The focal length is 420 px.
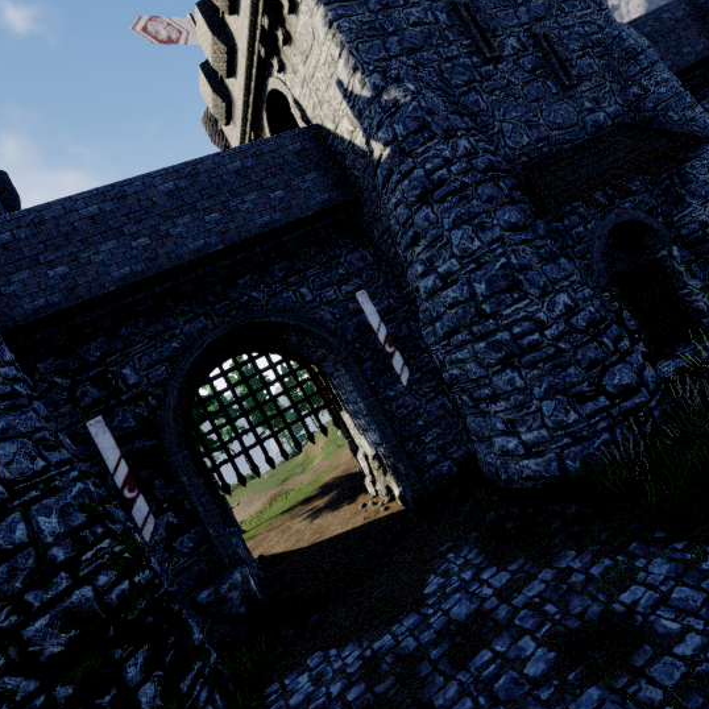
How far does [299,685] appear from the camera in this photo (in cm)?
728

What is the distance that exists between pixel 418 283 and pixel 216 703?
29.9 feet

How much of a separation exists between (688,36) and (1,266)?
2363 centimetres

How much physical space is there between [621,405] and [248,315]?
886cm

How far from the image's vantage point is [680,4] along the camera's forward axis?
15.4 meters

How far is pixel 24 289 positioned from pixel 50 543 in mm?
6021

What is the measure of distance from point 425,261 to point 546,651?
24.7ft

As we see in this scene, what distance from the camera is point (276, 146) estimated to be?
38.4ft

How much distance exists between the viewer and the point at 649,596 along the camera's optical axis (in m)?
5.44

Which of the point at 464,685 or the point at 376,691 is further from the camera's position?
the point at 376,691

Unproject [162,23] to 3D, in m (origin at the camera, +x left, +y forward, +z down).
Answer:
(8.24, 17.46, -14.29)

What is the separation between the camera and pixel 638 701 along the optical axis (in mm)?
4417

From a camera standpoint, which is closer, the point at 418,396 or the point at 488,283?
the point at 488,283

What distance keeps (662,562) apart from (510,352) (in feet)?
14.3

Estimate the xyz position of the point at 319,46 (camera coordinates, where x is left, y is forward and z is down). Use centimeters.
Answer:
(89, 1044, -791)

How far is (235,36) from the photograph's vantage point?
42.9ft

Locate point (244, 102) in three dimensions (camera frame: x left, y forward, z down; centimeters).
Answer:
(398, 1487, -919)

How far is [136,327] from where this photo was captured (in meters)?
10.4

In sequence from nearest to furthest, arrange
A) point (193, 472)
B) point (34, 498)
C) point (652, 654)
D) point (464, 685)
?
1. point (652, 654)
2. point (464, 685)
3. point (34, 498)
4. point (193, 472)

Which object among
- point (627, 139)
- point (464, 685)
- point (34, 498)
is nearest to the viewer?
point (464, 685)

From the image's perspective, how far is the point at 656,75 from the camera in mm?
12333

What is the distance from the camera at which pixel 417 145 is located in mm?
9450

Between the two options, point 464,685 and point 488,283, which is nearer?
point 464,685
